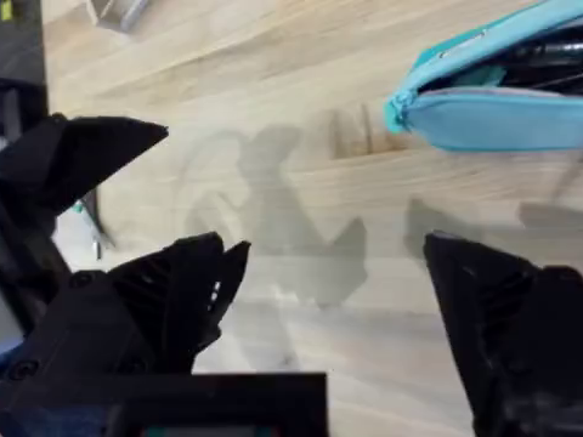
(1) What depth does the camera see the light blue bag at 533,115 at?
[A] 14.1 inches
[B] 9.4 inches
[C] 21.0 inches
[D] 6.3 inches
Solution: B
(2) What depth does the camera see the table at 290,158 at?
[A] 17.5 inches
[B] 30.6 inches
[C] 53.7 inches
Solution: A
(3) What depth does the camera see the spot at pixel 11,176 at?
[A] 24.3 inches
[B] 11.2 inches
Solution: B
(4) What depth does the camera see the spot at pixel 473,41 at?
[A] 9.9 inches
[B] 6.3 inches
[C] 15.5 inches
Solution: A
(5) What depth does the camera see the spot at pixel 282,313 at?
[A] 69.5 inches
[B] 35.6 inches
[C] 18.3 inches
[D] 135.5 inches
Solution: C
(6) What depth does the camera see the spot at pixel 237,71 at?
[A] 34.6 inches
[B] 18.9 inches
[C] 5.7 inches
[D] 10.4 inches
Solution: B
